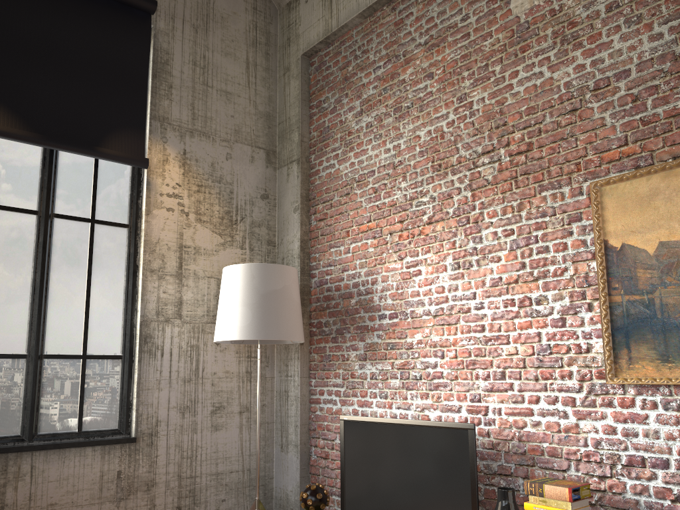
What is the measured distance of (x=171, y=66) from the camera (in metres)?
5.03

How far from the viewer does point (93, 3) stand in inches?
182

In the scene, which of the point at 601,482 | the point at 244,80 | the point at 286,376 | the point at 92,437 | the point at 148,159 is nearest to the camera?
the point at 601,482

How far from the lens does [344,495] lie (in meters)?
4.00

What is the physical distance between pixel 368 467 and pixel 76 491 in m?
2.06

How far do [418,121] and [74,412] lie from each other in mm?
3280

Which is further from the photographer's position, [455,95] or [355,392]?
[355,392]

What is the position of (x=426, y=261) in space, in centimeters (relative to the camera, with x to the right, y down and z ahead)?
(61, -8, 413)

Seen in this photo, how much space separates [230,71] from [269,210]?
1314mm

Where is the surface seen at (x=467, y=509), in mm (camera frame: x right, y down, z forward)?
(716, 1327, 3314)

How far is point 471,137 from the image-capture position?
3907 mm

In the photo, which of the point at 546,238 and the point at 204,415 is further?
the point at 204,415

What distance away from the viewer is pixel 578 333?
3208mm

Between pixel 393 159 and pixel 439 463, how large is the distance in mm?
2245

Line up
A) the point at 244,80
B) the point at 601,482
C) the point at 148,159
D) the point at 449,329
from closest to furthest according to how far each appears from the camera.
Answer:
the point at 601,482 < the point at 449,329 < the point at 148,159 < the point at 244,80

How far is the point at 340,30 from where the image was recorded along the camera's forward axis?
16.7ft

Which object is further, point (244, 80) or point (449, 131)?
point (244, 80)

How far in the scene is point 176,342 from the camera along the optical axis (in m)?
4.72

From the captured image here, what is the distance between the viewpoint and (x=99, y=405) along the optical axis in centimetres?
439

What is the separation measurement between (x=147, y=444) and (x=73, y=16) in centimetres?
331

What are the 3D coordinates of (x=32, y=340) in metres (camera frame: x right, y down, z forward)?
(-2.17, 0.47, 4.15)

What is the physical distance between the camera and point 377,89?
4.72 meters

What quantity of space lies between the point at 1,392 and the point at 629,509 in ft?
12.8
